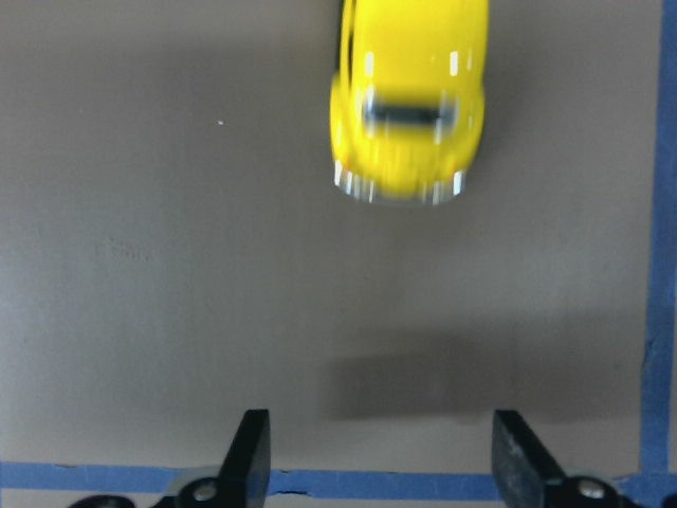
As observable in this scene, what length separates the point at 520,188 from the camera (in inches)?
6.71

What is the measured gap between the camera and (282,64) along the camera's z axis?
169mm

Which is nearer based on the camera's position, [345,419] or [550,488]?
[550,488]

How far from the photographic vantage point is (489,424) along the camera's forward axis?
17.6 centimetres

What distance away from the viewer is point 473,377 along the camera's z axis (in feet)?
0.573

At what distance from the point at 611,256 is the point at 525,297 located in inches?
1.32

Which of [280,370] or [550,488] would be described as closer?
[550,488]

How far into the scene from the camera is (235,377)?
0.577 feet

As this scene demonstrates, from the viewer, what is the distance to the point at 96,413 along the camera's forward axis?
177mm

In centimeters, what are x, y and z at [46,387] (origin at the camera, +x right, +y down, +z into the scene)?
(-10.8, 4.9, 17.7)

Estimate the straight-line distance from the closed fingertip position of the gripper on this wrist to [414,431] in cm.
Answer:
2.2

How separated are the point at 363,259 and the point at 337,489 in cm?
8.4

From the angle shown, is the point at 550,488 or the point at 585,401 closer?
the point at 550,488

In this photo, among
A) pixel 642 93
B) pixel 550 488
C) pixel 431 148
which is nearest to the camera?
pixel 550 488

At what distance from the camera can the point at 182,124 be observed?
17.1cm

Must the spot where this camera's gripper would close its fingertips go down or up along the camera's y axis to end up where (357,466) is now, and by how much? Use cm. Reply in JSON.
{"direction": "down", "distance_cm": 1.9}

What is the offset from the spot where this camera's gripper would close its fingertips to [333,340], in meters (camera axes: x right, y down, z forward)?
(-0.015, -0.027, 0.014)

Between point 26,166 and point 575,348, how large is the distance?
20.5cm

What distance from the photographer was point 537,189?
0.170 meters

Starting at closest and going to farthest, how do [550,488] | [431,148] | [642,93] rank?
1. [550,488]
2. [431,148]
3. [642,93]

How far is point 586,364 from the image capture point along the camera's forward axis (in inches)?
6.85

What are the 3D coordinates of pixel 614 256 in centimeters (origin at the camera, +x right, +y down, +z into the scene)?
(9.5, 0.1, 17.1)

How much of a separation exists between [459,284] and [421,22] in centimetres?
8.6

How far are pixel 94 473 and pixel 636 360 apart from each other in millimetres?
200

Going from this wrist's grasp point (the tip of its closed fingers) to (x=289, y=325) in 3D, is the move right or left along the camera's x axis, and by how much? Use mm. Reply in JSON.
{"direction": "left", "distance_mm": 31}

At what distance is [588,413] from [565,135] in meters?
0.099

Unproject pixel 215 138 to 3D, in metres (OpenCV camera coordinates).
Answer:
(-0.045, -0.040, 0.171)
